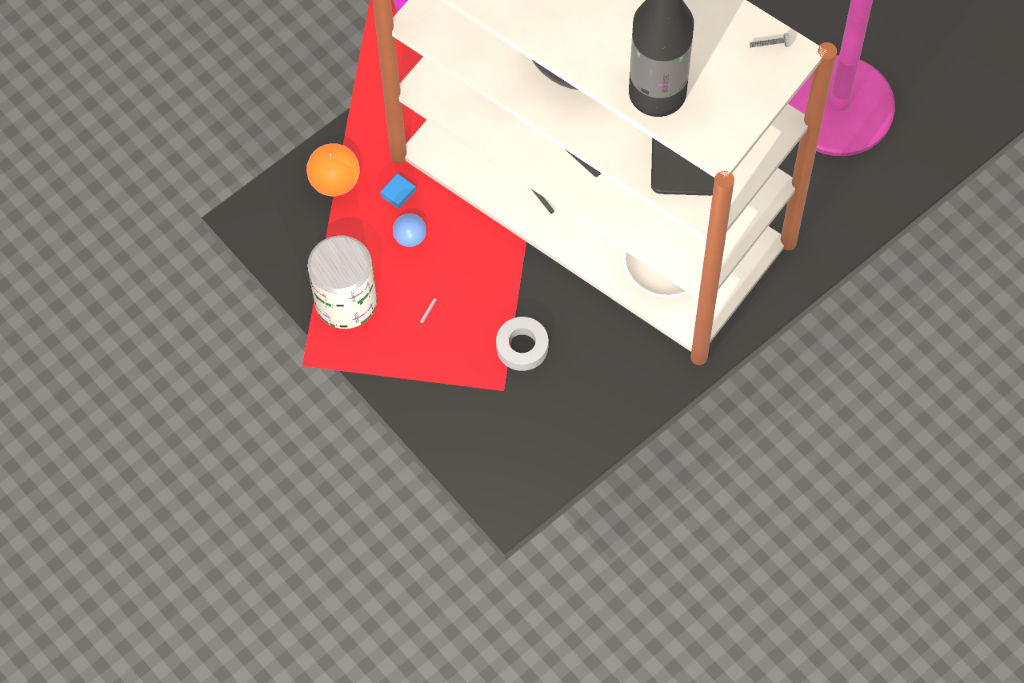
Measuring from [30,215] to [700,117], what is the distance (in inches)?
68.77

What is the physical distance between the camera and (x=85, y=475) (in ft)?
12.858

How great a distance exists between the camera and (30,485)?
3.914 metres

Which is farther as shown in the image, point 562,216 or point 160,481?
point 160,481

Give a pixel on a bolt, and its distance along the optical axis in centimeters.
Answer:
(772, 41), 266.1 centimeters

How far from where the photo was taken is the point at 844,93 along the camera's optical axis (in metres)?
3.106

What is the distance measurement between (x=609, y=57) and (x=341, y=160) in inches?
20.39

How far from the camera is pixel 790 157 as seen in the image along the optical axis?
3.139m

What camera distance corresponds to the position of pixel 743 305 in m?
3.062

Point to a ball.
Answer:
(409, 229)

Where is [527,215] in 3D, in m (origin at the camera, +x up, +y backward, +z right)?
(0.152, -3.099, 0.019)

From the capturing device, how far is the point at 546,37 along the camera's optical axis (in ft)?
8.781

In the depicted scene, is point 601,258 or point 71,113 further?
point 71,113

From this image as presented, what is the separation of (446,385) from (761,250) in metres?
0.411

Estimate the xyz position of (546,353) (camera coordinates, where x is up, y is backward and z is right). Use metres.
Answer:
(-0.014, -3.032, 0.041)

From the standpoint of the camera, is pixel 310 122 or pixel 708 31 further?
pixel 310 122

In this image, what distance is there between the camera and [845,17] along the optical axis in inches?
126.64

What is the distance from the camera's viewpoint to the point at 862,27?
9.729 ft

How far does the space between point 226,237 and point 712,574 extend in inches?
42.97
